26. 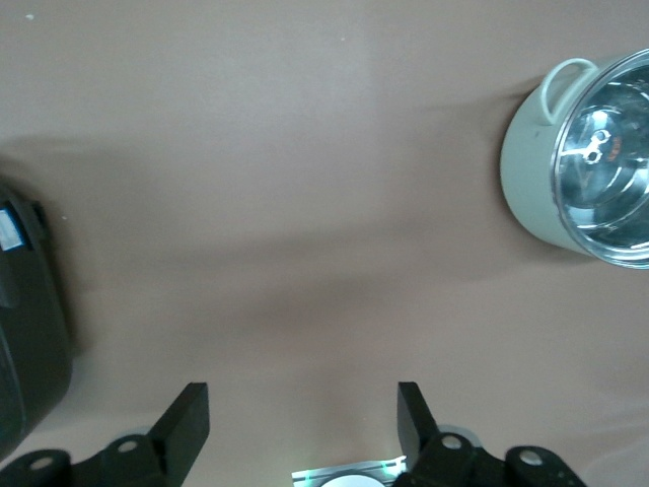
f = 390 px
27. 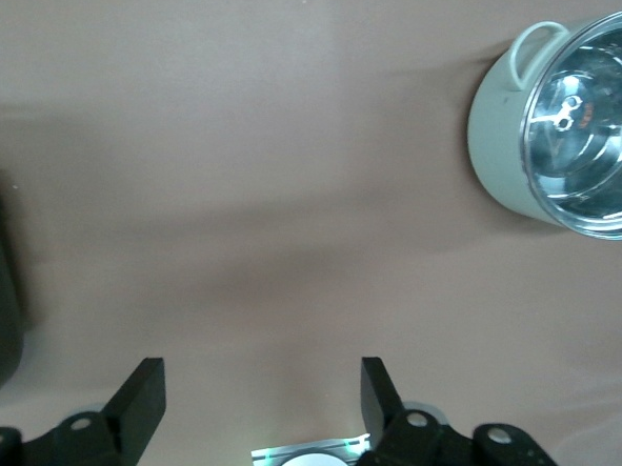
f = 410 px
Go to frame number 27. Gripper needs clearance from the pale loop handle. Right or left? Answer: left
